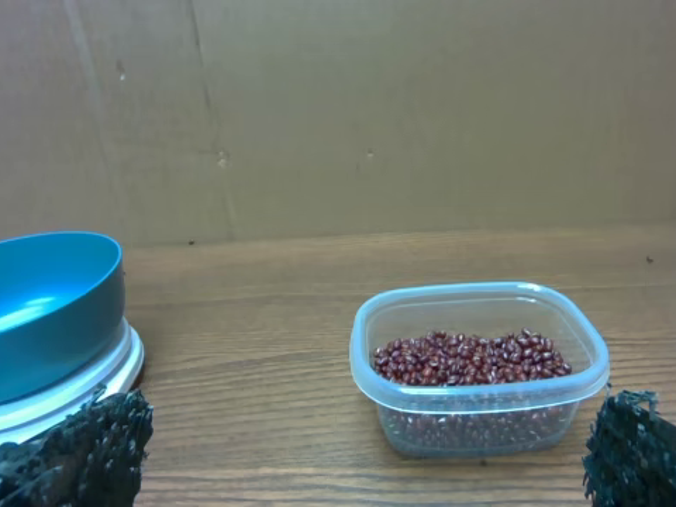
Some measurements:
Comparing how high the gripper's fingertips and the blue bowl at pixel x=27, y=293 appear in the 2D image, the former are lower.
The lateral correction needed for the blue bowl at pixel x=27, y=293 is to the left.
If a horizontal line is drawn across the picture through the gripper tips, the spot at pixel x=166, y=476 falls below it.
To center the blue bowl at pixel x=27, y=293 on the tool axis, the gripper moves 30.7cm to the left and 12.7cm down.
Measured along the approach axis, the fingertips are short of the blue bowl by 27.2cm.
